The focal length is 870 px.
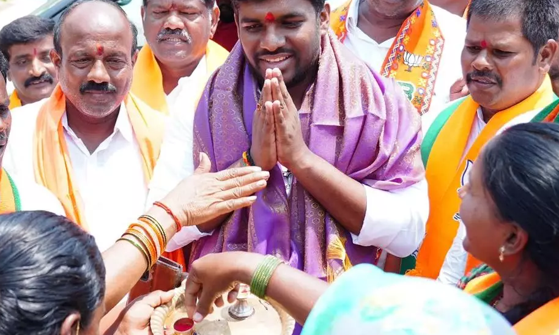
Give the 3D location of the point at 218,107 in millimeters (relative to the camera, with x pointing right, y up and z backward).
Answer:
(-194, 189, -2738)

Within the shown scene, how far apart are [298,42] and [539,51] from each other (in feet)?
3.26

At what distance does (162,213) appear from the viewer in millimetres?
2528

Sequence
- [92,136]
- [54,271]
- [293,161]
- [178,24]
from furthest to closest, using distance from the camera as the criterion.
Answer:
[178,24], [92,136], [293,161], [54,271]

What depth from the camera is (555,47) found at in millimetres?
3227

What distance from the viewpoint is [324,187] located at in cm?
253

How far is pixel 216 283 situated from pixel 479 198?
765 millimetres

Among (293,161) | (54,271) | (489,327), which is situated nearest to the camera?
(489,327)

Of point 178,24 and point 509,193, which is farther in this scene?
point 178,24

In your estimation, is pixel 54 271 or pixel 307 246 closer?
pixel 54 271

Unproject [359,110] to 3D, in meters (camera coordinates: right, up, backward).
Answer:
(0.24, 0.17, -2.66)

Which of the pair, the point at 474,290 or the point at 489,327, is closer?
the point at 489,327

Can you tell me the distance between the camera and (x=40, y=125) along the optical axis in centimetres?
327

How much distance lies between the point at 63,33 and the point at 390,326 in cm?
232

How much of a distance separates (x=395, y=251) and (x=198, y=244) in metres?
0.62

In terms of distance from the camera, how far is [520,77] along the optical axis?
3.15 metres

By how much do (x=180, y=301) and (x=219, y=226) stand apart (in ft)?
1.08

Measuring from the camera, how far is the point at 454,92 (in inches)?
159

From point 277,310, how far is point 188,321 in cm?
27

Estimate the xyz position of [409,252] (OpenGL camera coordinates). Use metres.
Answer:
(0.40, -0.26, -2.71)

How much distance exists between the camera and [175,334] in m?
2.38

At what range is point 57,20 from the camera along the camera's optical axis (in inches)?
166

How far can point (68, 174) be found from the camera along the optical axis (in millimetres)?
3126
